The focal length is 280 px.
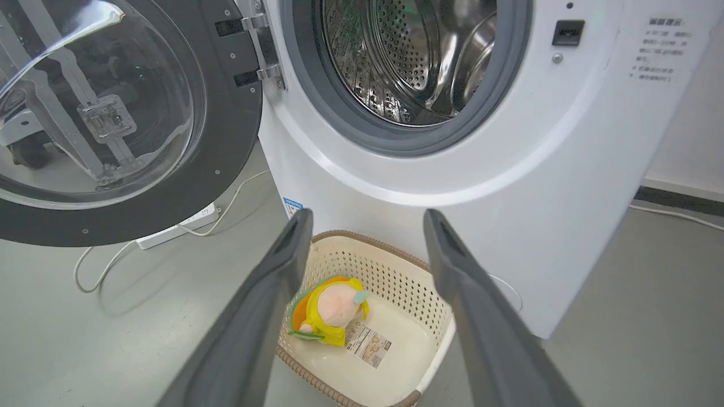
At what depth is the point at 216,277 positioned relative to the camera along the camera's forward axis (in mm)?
708

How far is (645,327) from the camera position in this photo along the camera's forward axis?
18.67 inches

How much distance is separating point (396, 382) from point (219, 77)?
564 millimetres

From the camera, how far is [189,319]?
62.1cm

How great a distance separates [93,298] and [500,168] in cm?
99.8

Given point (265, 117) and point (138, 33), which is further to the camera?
point (265, 117)

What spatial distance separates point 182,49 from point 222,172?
0.20 metres

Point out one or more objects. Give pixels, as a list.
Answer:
- white power strip [175, 232]

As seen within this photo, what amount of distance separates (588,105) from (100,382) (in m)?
0.90

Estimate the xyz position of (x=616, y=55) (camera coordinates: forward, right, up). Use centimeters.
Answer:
(21.9, 21.1, 11.8)

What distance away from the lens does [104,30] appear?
12.56 inches

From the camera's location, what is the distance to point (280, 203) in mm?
930

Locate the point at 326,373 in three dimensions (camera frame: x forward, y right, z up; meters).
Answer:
(0.477, -0.058, -0.303)

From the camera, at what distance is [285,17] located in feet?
1.34

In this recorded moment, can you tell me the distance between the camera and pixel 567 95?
26.9 centimetres

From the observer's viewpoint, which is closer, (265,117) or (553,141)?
(553,141)

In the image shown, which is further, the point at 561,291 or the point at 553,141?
the point at 561,291

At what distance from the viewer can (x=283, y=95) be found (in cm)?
50.6
